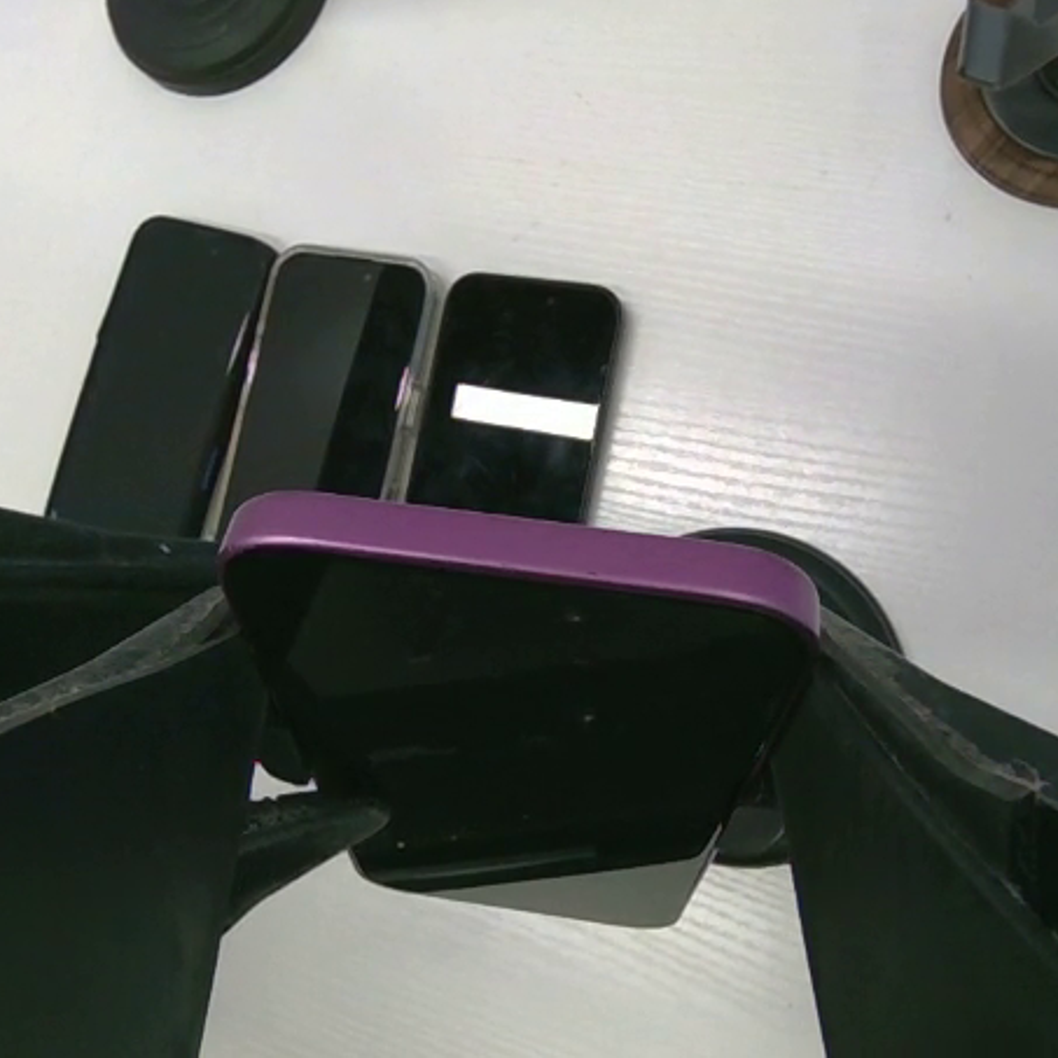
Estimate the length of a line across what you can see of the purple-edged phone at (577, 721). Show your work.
Actual span ≈ 6.6 cm
Opposite edges: (269, 684), (768, 745)
Span in the image = √((768 − 269)² + (745 − 684)²) = 503 px
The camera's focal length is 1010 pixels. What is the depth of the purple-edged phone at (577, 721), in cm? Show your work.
Distance from the camera = focal length × actual span / span in the image = 1010 × 6.6 / 503 = 13.3 cm
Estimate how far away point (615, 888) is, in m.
0.19
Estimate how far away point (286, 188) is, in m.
0.43
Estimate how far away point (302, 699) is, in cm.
13.7
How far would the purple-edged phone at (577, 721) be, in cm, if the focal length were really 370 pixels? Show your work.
Distance from the camera = focal length × actual span / span in the image = 370 × 6.6 / 503 = 4.9 cm
